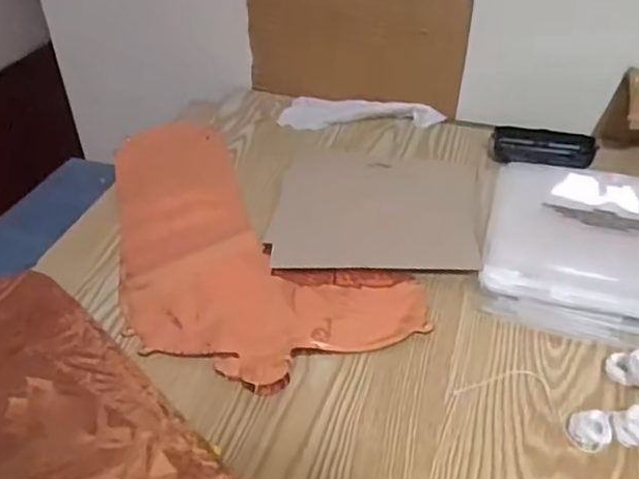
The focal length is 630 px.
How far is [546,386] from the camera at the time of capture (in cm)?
49.0

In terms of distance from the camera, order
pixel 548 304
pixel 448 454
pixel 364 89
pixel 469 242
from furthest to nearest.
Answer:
pixel 364 89 > pixel 469 242 > pixel 548 304 > pixel 448 454

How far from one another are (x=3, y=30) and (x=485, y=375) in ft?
4.129

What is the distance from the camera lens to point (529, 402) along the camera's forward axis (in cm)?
47.9

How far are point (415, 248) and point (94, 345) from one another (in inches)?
12.06

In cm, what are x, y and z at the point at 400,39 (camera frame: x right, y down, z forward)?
(10.2, -25.1, 80.2)

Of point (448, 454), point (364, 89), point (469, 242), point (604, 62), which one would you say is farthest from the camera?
point (364, 89)

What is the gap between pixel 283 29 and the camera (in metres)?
0.846

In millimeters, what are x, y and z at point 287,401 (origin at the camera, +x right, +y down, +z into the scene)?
(-24, 123, 477)

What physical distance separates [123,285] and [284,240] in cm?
16.1

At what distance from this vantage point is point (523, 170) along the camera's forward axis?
731mm

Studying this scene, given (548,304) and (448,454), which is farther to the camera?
(548,304)

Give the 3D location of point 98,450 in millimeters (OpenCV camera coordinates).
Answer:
(-158, 151, 442)

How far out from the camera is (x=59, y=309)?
55.7 centimetres

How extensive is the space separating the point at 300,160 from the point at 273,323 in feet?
0.919

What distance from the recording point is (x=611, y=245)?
61.0 centimetres

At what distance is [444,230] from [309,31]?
36.4 centimetres

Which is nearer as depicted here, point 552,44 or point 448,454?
point 448,454

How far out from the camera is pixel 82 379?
19.42 inches

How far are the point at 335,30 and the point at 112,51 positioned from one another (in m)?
0.492

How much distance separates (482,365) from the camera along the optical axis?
1.660 ft

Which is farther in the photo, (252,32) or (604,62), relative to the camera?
(252,32)

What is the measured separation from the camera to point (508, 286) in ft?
1.844
